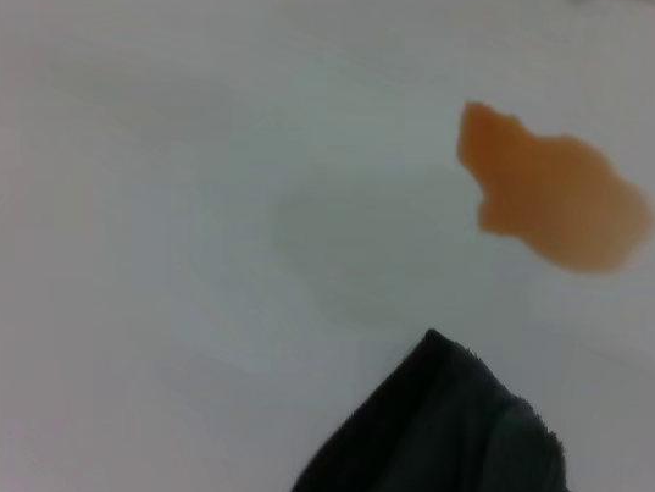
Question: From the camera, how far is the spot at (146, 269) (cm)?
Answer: The camera is 24.6 cm from the spot at (146, 269).

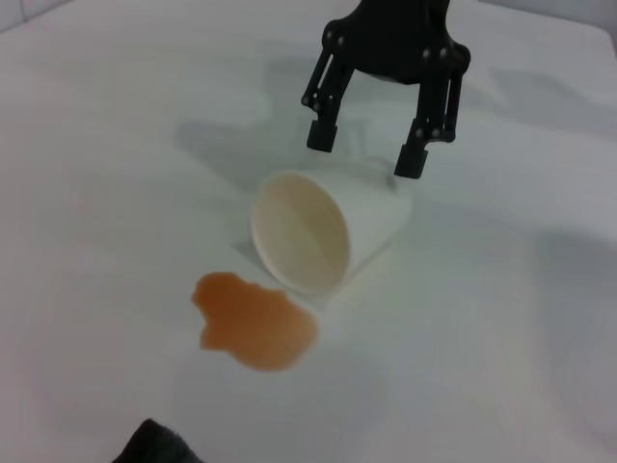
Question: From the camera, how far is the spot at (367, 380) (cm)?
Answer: The camera is 29.8 cm from the spot at (367, 380).

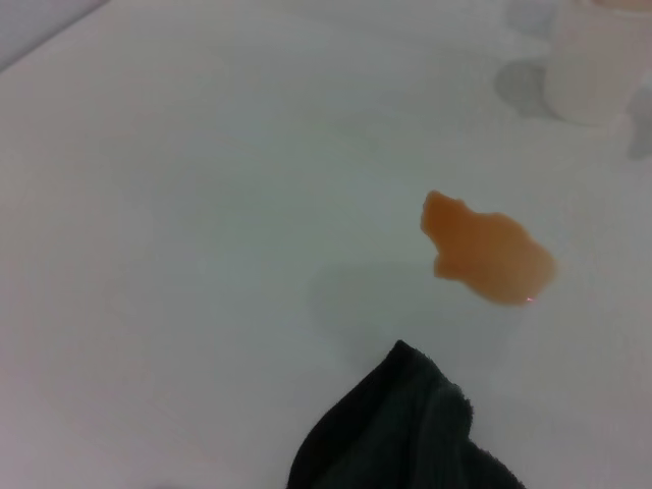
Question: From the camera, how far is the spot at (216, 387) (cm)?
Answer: The camera is 27.3 cm from the spot at (216, 387).

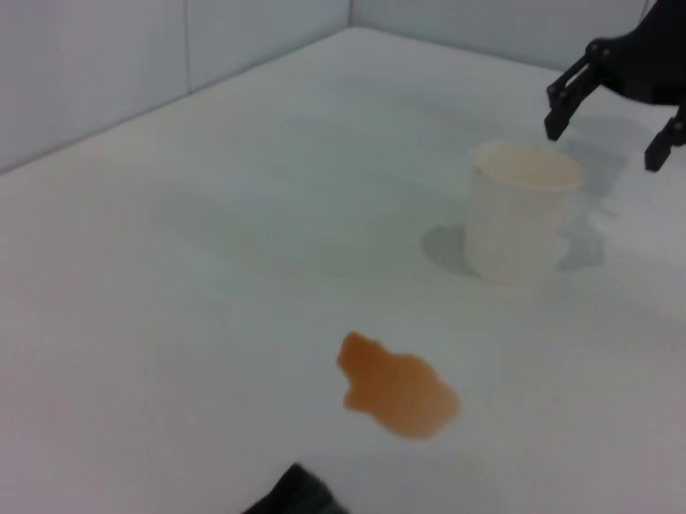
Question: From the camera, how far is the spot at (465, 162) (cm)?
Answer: The camera is 61.1 cm from the spot at (465, 162).

